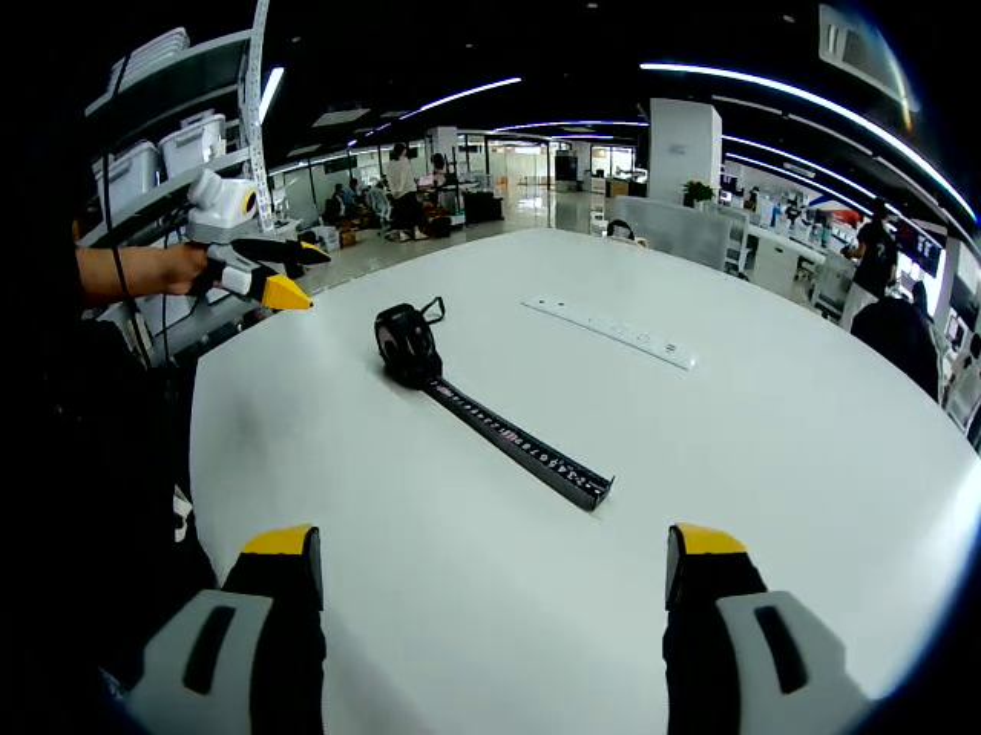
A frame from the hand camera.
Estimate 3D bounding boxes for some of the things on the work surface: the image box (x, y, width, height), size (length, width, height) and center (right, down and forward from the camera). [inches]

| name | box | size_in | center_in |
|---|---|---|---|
| black tape measure | [376, 297, 237, 214] | [11.3, 2.6, 3.1] | [-0.3, 0.7, 11.9] |

